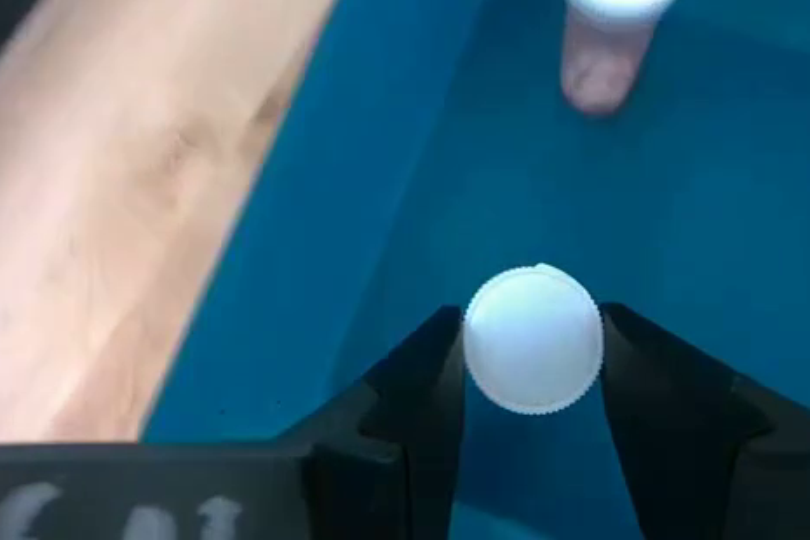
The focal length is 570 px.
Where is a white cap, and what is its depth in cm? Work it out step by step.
Position in the image: (532, 316)
Opposite edges: (533, 267), (533, 413)
Size in pixels = 413 - 267 = 146 px
Actual size ≈ 2.6 cm
Distance from the camera = focal length · actual size / size in pixels = 570 · 2.6 / 146 = 10.2 cm
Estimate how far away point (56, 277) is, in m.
0.195
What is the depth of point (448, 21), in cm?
17.0
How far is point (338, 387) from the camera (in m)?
0.173
